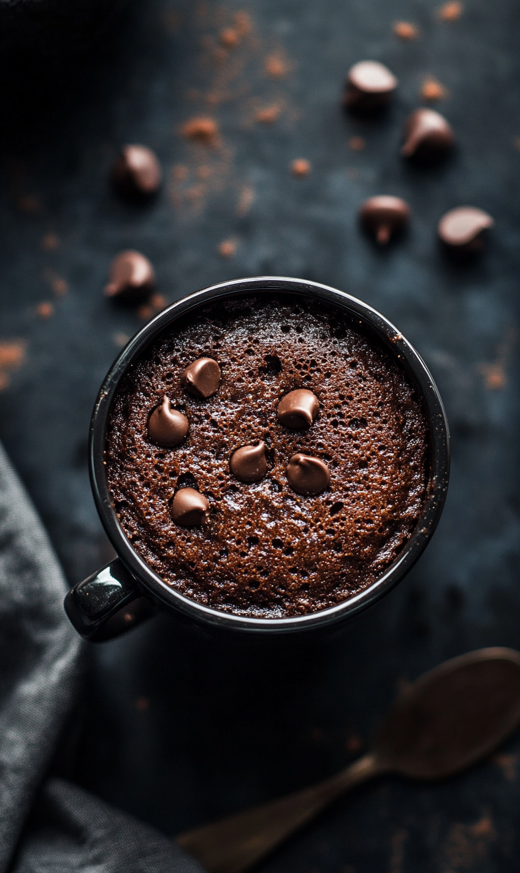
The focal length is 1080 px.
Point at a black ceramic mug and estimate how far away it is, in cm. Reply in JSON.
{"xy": [146, 586], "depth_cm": 24.3}
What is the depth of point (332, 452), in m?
0.26
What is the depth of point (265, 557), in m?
0.25
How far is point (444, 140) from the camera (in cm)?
33.8
